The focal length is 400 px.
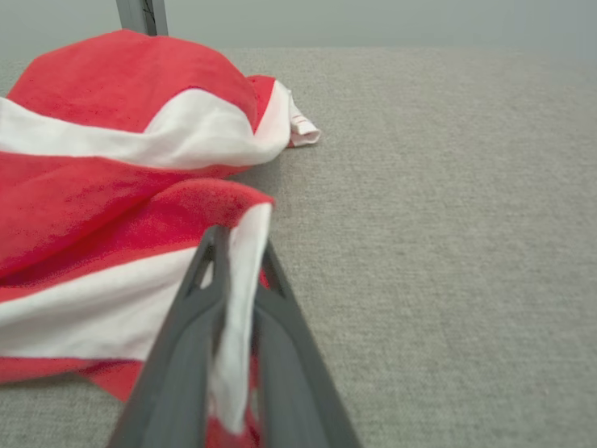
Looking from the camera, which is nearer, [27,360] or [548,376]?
[27,360]

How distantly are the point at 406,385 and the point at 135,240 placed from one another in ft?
0.323

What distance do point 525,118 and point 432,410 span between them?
0.207 metres

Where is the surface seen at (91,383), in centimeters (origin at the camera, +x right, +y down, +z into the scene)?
(-6.6, 5.2, 11.9)

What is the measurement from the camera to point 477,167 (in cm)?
21.9

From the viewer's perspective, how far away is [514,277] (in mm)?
168

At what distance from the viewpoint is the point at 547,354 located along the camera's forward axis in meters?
0.147

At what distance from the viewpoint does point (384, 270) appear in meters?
0.163

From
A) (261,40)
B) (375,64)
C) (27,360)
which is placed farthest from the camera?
(261,40)

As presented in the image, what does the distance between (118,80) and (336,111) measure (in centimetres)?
13.7

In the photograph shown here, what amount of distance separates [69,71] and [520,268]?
0.666 feet

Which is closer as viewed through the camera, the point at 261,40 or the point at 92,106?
the point at 92,106

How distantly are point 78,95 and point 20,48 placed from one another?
0.592 meters

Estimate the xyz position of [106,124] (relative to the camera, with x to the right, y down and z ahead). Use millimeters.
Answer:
(-71, -37, 138)

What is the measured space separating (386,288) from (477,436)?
5.4 centimetres

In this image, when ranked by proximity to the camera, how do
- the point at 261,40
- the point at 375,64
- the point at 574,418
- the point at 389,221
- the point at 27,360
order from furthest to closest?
the point at 261,40, the point at 375,64, the point at 389,221, the point at 574,418, the point at 27,360

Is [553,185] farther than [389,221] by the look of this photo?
Yes

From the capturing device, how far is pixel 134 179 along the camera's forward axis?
0.381ft

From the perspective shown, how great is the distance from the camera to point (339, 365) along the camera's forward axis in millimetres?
134

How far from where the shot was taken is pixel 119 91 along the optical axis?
0.147m

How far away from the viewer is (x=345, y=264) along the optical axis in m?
0.163

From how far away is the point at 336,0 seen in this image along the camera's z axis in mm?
590

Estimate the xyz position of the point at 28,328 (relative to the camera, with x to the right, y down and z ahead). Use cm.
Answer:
(-8.0, 3.1, 10.7)
